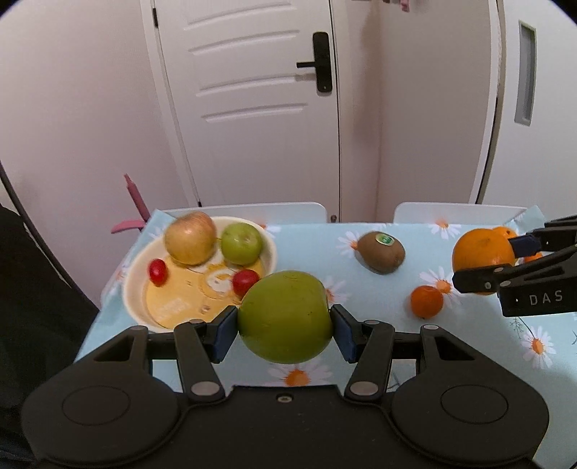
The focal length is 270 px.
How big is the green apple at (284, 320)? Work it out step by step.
Actual span ≈ 4.9 cm
Opposite edges: (275, 272), (292, 364)
Apparent span = √((292 − 275)² + (364 − 272)²) = 94 px
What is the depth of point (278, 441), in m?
0.04
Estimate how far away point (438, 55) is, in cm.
40.8
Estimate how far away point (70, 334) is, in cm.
46.3
